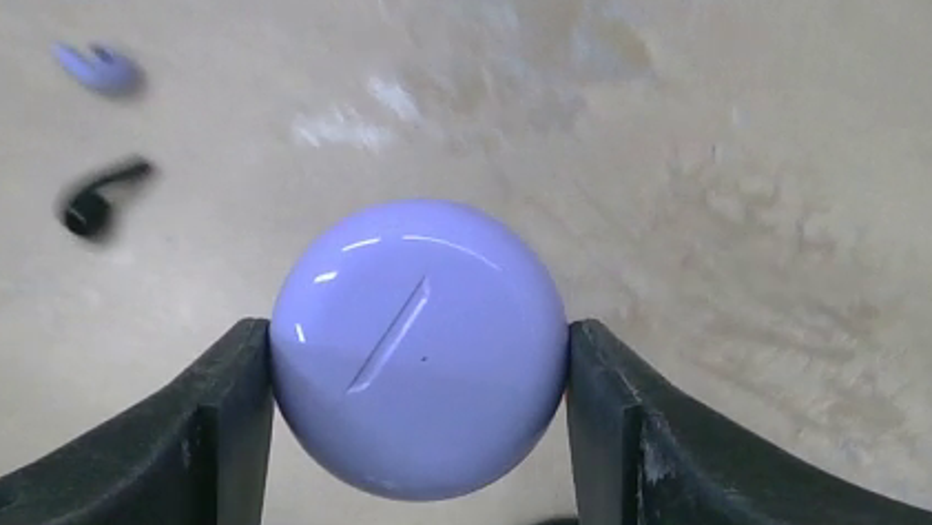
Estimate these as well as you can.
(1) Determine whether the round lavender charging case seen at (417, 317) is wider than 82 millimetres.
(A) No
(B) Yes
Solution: A
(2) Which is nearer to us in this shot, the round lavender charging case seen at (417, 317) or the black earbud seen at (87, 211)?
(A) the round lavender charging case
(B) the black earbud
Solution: A
